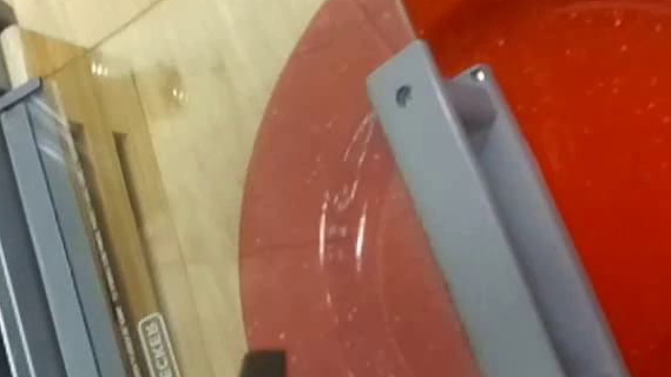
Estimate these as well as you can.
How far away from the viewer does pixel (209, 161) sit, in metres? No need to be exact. 0.38 m
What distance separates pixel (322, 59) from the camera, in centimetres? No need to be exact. 33 cm
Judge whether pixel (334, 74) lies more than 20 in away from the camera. No
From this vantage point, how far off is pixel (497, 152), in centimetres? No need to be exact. 29 cm
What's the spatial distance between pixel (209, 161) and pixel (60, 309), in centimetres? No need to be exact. 9 cm
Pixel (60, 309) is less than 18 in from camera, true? Yes
